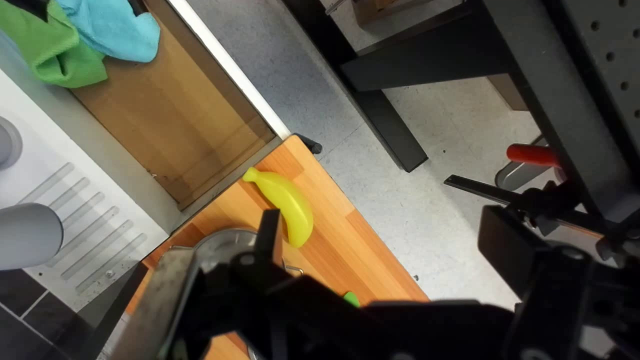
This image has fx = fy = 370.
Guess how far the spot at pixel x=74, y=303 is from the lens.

Approx. 33.9 cm

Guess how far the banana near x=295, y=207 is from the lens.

Approx. 35.0 cm

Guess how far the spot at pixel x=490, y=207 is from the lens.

Approx. 15.5 cm

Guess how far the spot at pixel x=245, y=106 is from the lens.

Approx. 43.4 cm

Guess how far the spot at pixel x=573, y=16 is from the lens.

Approx. 25.1 cm

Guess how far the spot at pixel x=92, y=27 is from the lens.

Approx. 35.0 cm

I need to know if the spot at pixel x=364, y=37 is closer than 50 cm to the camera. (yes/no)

No

